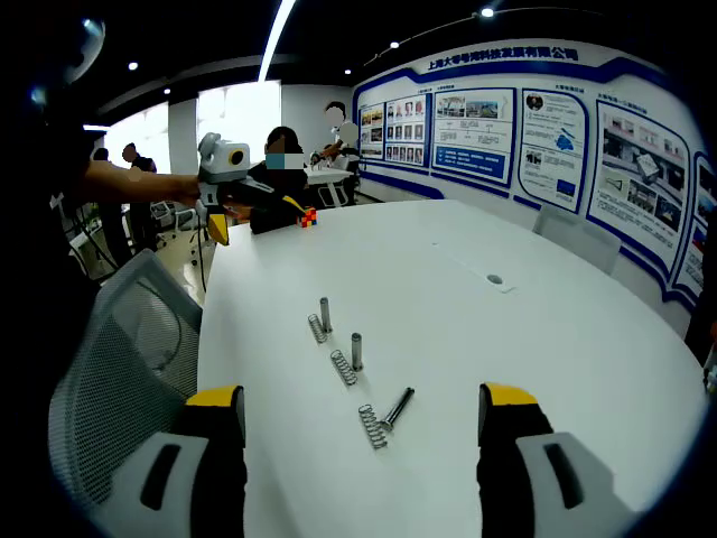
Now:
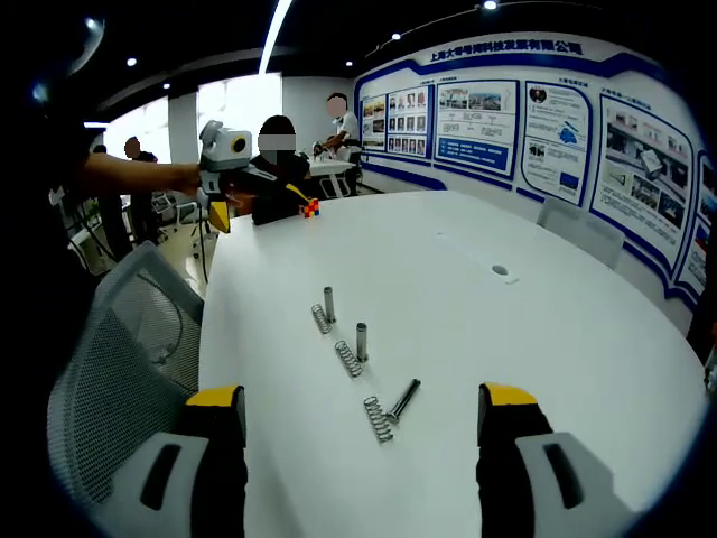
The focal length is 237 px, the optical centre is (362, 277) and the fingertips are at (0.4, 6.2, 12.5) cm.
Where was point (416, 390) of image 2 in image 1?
[410, 398]
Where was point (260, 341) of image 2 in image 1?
[258, 349]
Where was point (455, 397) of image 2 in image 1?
[451, 403]
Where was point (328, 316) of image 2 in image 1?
[324, 326]
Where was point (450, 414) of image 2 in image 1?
[445, 420]
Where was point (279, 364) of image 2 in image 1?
[276, 372]
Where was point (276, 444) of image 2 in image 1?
[276, 454]
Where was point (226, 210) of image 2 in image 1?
[225, 222]
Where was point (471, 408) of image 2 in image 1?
[465, 414]
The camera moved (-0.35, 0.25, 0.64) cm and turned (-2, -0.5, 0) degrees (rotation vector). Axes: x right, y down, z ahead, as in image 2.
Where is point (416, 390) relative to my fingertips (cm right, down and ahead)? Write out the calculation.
Same point in image 1: (410, 398)
Lens distortion: too large to triangulate
Depth by eye ~ 24.4 cm
Right of the camera ~ 6.2 cm
Down from the camera ~ 12.9 cm
From the fingertips = (right, down, depth) - fingertips = (6.2, 12.9, 24.4) - (0.4, 6.2, 12.5) = (5.8, 6.7, 11.9) cm
Between the fingers? no
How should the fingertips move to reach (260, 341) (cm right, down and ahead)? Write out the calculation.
Same point in image 1: (258, 349)
Lens distortion: small
With the camera's turn undone = (258, 349) rotated by (2, 0.5, 0) degrees = (261, 340)
Disparity in x = 261 - 260 = 1 px, too small to triangulate
Depth by eye ~ 30.3 cm
Right of the camera ~ -14.4 cm
Down from the camera ~ 9.0 cm
From the fingertips = (right, down, depth) - fingertips = (-14.4, 9.0, 30.3) - (0.4, 6.2, 12.5) = (-14.8, 2.8, 17.8) cm
Between the fingers? no
